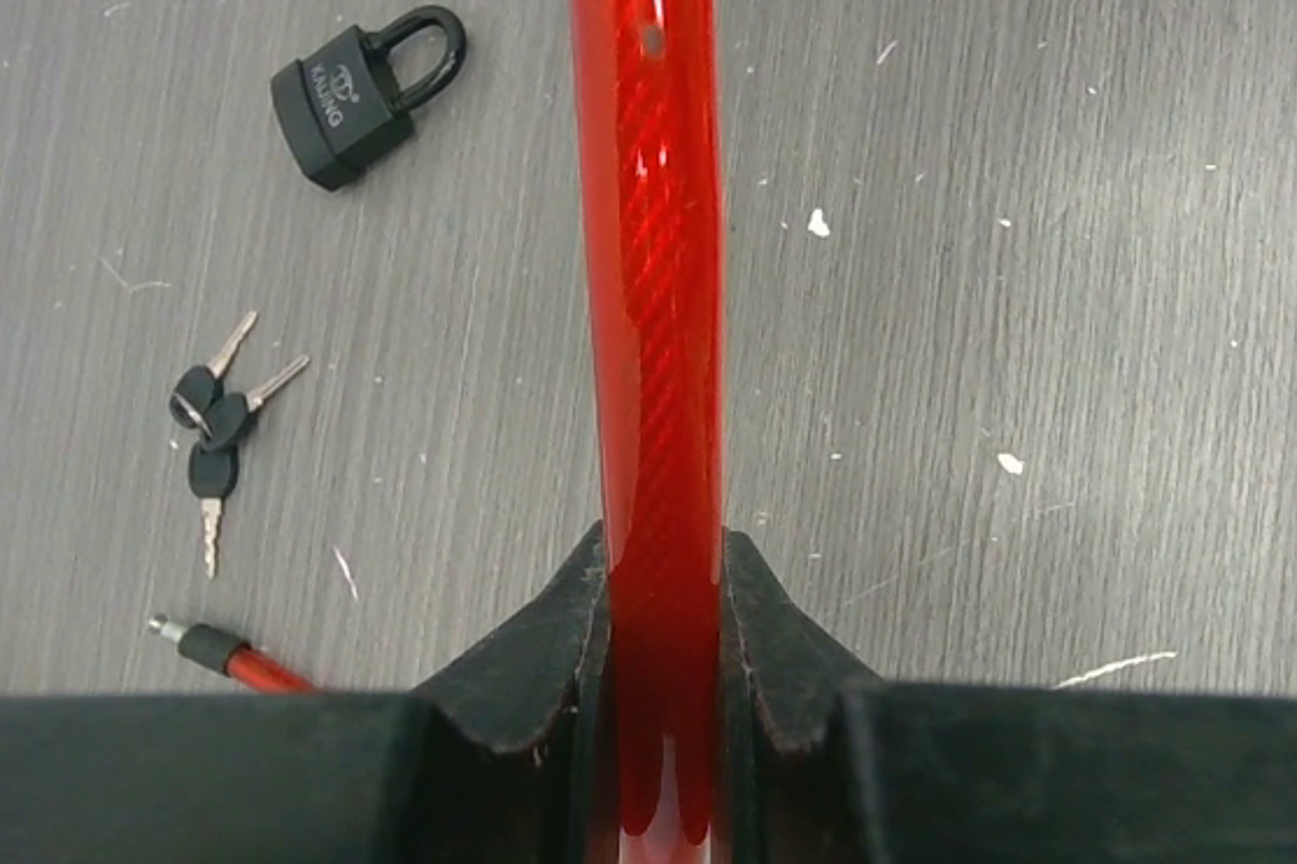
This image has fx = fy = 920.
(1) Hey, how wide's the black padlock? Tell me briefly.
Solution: That'd be about 5 centimeters.
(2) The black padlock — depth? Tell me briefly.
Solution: I'd say 38 centimeters.
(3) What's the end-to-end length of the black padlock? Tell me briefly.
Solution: 9 centimeters, roughly.
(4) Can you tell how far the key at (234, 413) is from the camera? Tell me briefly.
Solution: Around 41 centimeters.
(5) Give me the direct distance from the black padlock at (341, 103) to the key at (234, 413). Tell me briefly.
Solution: I get 15 centimeters.
